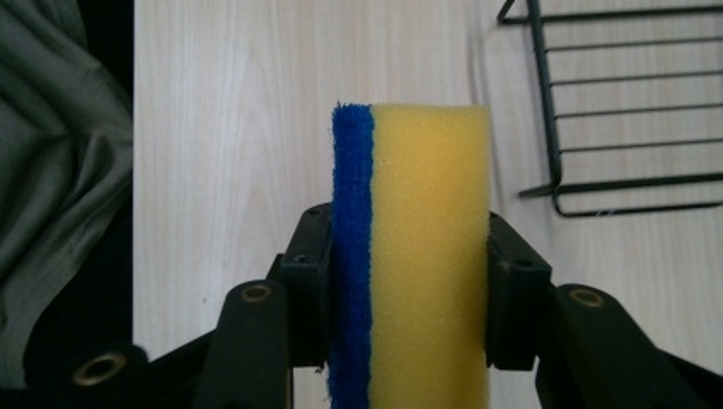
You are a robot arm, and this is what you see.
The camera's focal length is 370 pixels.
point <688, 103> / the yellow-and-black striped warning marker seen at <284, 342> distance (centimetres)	No yellow-and-black striped warning marker in view
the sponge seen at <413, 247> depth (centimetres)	7.6
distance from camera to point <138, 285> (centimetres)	20.6
